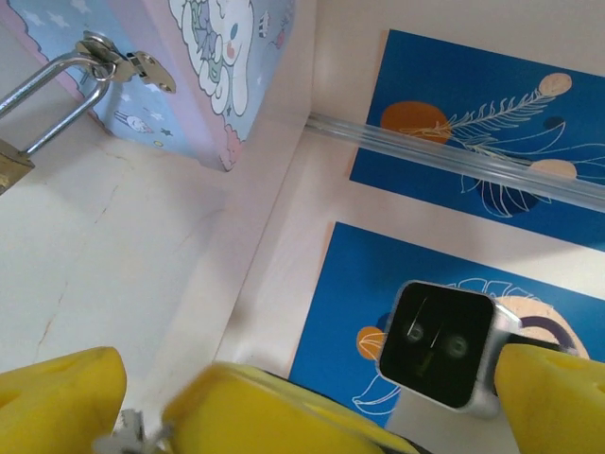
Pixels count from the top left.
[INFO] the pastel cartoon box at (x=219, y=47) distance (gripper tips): 14 centimeters
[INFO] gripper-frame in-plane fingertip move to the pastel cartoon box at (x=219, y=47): 4 centimeters to the left, 7 centimeters up
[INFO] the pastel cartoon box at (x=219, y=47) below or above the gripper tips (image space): above
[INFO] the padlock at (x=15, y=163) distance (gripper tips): 13 centimeters
